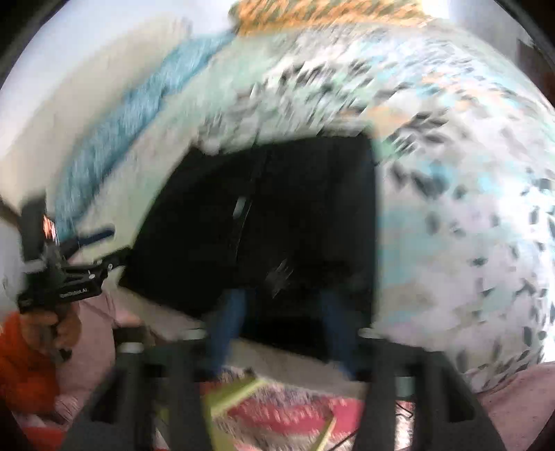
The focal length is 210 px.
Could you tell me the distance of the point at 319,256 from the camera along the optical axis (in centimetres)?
19.0

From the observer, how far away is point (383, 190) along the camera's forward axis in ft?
0.664

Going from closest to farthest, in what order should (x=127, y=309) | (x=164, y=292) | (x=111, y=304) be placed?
1. (x=164, y=292)
2. (x=127, y=309)
3. (x=111, y=304)

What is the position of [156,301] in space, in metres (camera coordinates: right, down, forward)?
(-0.161, 0.083, 0.240)

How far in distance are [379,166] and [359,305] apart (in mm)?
157

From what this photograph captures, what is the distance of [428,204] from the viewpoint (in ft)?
0.579

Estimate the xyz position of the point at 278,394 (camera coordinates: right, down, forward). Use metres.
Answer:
(-0.004, 0.469, 0.523)

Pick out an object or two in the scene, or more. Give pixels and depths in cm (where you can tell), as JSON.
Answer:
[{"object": "small pale tag", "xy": [239, 208], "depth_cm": 24.3}, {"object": "orange sleeve", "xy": [20, 357]}]

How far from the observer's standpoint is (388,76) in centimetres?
28.9

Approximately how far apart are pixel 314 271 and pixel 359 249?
4.4 cm

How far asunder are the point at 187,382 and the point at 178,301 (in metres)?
0.198

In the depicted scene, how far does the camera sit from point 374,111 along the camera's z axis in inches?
10.34

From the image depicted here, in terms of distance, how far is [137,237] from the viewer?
0.981ft

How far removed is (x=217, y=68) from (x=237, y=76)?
0.814 feet

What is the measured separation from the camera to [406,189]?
193 mm

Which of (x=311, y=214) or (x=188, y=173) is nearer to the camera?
(x=311, y=214)

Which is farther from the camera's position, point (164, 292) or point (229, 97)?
point (229, 97)

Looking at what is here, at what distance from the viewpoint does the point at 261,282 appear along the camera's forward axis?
19.8 centimetres
